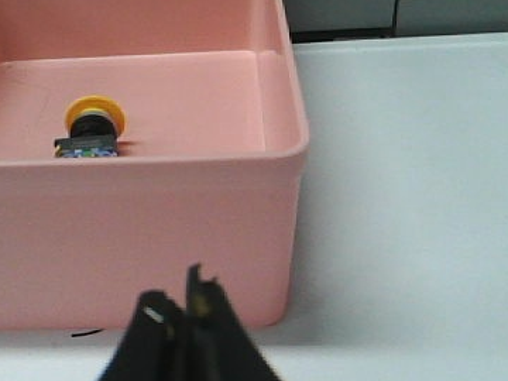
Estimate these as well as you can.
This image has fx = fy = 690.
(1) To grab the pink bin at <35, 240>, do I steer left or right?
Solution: left
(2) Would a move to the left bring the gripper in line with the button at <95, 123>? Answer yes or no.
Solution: yes
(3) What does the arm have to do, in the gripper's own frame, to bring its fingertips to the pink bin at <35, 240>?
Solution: left: 61 mm, down: 67 mm, forward: 164 mm
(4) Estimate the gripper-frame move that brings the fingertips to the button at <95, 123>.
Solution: left: 51 mm, down: 62 mm, forward: 305 mm
